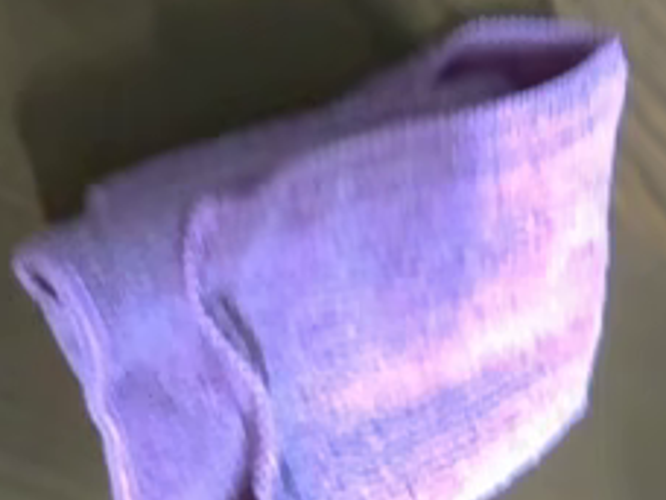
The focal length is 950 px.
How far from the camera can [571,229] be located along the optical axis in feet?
0.801

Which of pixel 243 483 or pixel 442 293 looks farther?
pixel 442 293

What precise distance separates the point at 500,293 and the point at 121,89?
10.3 cm

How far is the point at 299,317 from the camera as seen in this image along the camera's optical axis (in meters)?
0.200

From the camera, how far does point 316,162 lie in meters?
0.187

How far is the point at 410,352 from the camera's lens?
0.223m

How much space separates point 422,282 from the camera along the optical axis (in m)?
0.217

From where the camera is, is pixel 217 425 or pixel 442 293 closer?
pixel 217 425

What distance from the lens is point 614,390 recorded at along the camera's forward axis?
1.114 feet

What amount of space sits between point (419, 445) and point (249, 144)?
8.1 cm

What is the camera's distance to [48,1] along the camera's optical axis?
204 millimetres

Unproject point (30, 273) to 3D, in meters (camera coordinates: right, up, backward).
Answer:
(-0.054, -0.004, -0.166)

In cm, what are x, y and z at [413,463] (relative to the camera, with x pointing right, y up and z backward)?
(1.8, -5.0, -22.5)

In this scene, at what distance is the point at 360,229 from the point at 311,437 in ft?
0.157

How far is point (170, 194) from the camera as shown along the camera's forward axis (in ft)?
0.600

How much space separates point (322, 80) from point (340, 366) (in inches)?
3.19

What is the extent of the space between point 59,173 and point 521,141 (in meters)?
0.105

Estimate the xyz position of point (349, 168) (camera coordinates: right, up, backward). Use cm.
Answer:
(0.3, 1.6, -19.2)

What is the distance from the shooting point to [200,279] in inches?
6.98

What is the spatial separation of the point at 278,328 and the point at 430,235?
4.1 centimetres
